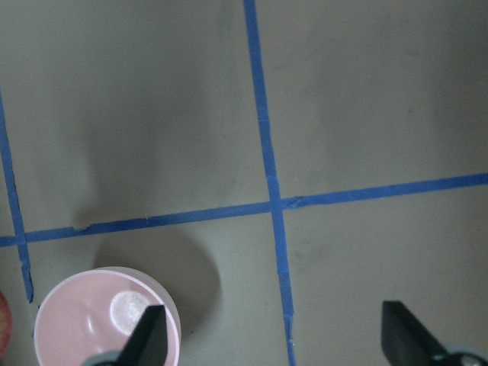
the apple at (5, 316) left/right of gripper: left
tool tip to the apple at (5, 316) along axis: 0.065 m
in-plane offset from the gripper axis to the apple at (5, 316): left by 0.169 m / down by 0.036 m
